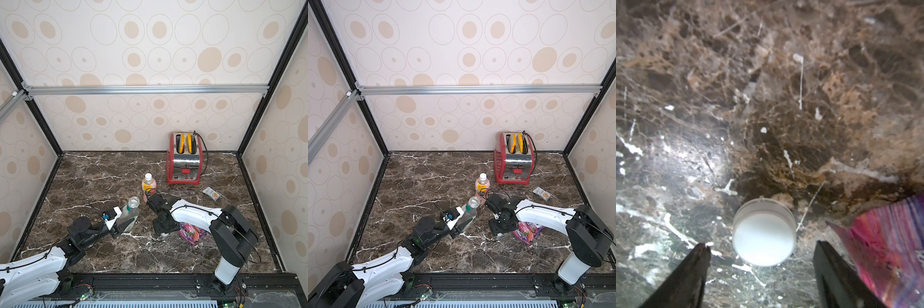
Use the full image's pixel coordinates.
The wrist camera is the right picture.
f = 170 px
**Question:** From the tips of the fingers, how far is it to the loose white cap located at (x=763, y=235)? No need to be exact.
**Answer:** approx 1 cm

